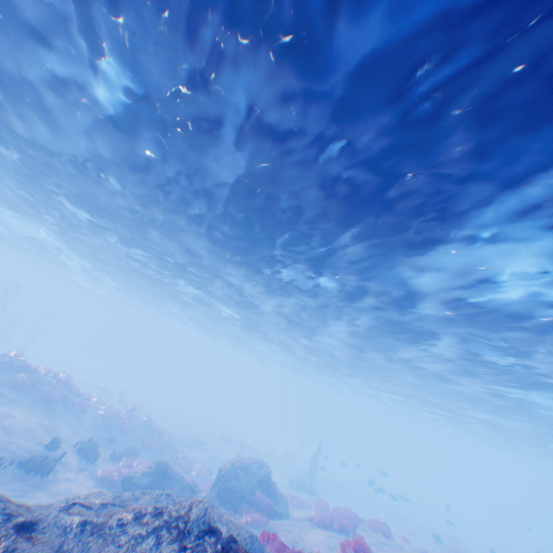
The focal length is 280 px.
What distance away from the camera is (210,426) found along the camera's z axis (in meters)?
40.8

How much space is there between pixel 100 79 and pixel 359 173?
8.14m

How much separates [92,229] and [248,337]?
76.8ft

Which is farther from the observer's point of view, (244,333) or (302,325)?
(244,333)

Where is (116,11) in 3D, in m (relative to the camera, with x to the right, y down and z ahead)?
(-3.68, -6.08, 6.35)

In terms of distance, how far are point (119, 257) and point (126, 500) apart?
2198 centimetres

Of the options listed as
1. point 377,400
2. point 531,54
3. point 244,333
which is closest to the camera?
point 531,54

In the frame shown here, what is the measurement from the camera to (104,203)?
15.9 meters

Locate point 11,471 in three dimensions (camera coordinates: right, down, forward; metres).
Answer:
(-11.57, 8.51, 12.08)

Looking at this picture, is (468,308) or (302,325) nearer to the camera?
(468,308)

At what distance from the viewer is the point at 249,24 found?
566 cm

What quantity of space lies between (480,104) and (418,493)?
7762 centimetres

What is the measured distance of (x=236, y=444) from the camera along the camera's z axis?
3534 cm

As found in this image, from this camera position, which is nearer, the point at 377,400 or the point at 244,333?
the point at 244,333

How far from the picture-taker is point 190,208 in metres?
13.0

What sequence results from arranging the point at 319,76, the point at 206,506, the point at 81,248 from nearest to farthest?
1. the point at 206,506
2. the point at 319,76
3. the point at 81,248

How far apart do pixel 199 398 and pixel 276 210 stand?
3074 inches

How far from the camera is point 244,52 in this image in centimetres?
616

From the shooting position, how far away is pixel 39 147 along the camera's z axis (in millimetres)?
12883

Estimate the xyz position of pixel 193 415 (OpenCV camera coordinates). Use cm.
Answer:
(-1346, 2262, 4509)

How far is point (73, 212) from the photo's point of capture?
1898 cm

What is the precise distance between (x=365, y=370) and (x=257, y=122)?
29.2 meters

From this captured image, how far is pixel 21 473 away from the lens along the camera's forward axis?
12.2 metres
